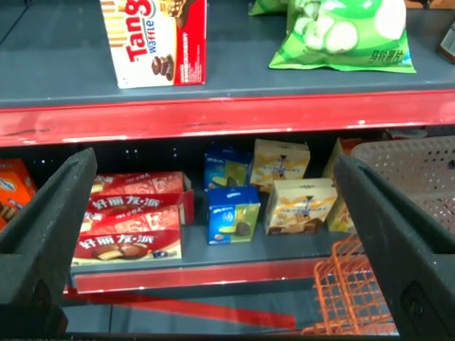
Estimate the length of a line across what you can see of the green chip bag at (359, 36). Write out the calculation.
True size ≈ 12.7 cm
Endpoints: (287, 36), (406, 36)
Size in pixels = 406 - 287 = 119 px
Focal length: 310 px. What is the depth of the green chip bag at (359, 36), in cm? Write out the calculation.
Depth = focal length * true size / size in pixels = 310 * 12.7 / 119 = 33.1 cm
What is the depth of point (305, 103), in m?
0.319
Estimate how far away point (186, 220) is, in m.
0.653
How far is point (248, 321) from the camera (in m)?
0.847
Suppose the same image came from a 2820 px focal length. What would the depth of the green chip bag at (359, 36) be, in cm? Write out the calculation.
Depth = focal length * true size / size in pixels = 2820 * 12.7 / 119 = 301.0 cm
